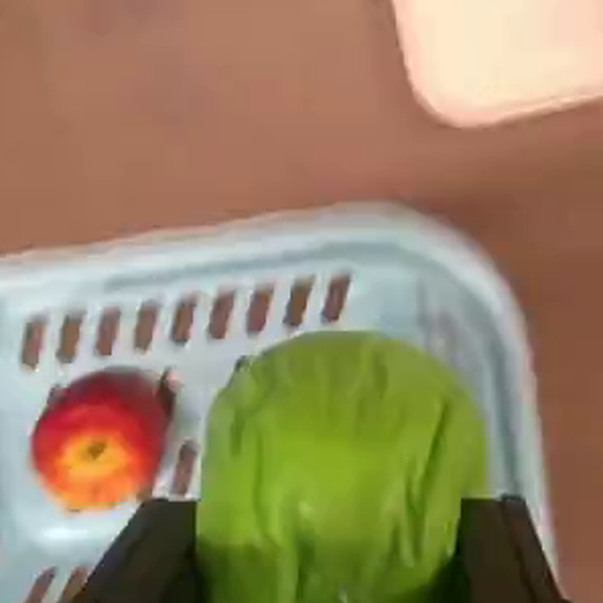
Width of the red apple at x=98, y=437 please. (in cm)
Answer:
6.5 cm
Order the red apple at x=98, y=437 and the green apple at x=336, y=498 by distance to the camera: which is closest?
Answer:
the green apple
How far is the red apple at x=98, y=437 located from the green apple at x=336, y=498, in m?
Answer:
0.309 m
